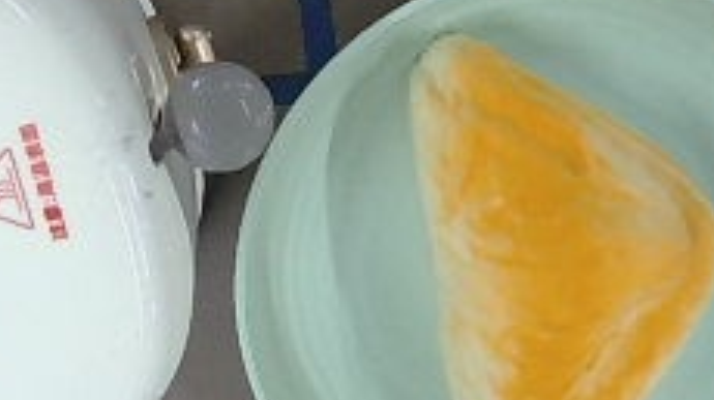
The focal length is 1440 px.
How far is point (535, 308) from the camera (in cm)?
41.1
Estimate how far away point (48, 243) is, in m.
0.291
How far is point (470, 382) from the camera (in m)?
0.428
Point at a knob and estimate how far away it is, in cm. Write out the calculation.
Pixel: (221, 110)
Edge pixels: (169, 93), (269, 143)
Span in pixels = sqrt((269 - 169)**2 + (143 - 93)**2) = 112 px
Physical span ~ 2.4 cm
Depth = focal length * physical span / span in pixels = 1440 * 2.4 / 112 = 30.9 cm
